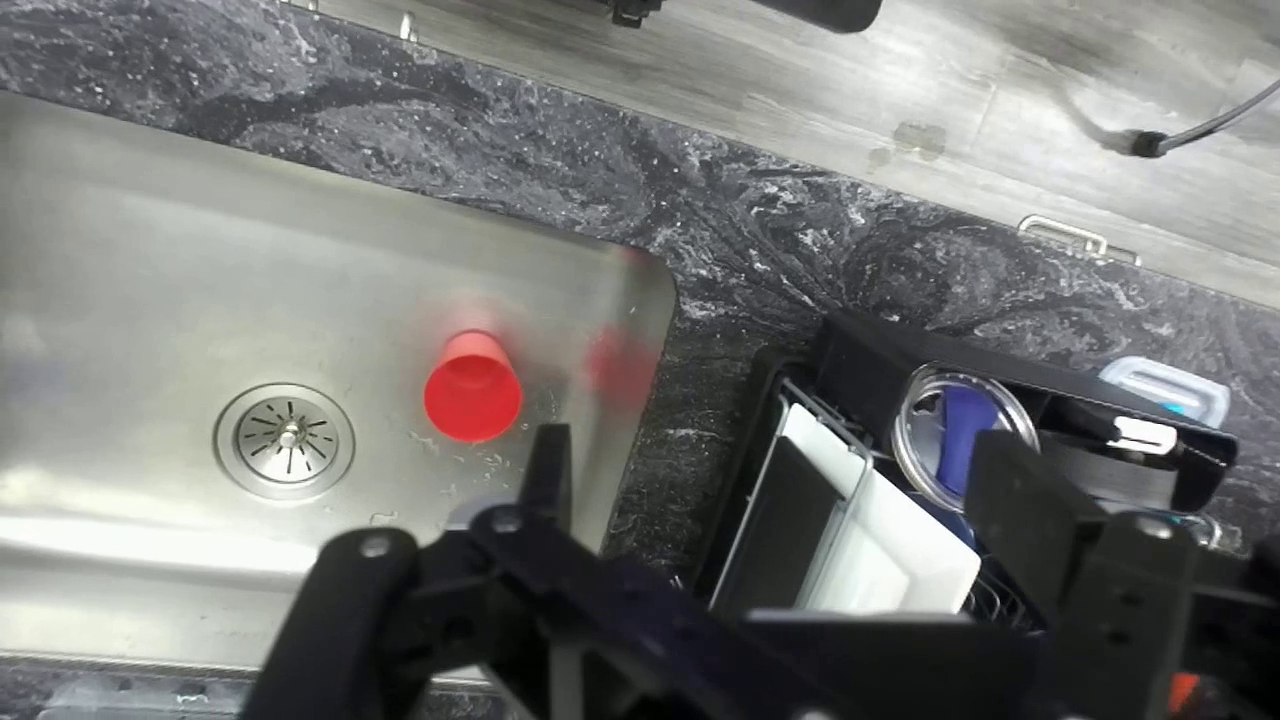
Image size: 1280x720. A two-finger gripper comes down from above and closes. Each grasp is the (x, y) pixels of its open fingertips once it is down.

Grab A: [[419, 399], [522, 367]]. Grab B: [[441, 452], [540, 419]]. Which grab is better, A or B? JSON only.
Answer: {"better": "A", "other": "slips"}

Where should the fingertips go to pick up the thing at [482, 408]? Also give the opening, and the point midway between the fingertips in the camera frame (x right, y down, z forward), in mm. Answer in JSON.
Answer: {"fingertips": [[414, 386], [528, 384]], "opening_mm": 90, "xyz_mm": [-136, 18, 597]}

